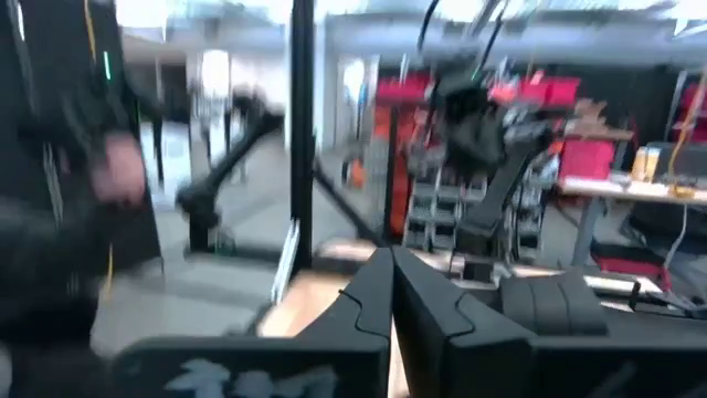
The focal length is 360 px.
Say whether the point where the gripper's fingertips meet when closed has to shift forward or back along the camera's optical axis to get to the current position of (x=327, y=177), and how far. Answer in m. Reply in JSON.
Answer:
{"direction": "forward", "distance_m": 0.565}

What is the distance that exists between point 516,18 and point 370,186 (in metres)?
2.41

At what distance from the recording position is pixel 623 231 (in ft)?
7.14

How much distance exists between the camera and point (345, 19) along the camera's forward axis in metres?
3.71

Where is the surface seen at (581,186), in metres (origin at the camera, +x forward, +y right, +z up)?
(1.747, 1.110, 0.069)

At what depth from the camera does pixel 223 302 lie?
6.276ft

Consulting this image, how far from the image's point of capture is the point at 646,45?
321.7cm

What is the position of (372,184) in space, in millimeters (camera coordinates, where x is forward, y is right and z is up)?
(2425, 114, 110)

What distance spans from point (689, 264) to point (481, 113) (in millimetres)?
2221

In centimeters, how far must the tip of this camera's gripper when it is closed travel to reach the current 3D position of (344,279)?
61.1

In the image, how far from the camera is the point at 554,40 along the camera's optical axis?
3.39 m

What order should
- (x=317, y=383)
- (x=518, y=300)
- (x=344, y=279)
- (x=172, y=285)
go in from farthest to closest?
(x=172, y=285) > (x=344, y=279) > (x=518, y=300) > (x=317, y=383)

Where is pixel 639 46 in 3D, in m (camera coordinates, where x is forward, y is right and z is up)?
(3.233, 2.585, 1.400)

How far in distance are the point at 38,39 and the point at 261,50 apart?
2.43 metres

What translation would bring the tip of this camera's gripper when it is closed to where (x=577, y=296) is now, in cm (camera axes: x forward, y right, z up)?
(17.8, 16.9, -6.0)

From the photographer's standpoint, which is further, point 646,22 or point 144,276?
point 646,22

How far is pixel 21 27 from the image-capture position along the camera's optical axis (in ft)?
4.93

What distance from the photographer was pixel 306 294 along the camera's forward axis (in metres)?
0.64

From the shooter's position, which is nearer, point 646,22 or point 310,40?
point 310,40

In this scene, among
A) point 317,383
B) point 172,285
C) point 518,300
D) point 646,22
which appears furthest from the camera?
point 646,22

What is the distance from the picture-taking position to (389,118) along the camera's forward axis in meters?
2.23

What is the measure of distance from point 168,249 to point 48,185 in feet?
2.95

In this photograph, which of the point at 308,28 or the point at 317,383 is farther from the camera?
the point at 308,28

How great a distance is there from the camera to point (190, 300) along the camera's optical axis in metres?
1.93

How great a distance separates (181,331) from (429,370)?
75.17 inches

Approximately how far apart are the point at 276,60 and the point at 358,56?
0.87 m

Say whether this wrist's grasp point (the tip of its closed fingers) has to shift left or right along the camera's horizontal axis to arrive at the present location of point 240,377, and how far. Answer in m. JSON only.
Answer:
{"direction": "left", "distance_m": 0.022}
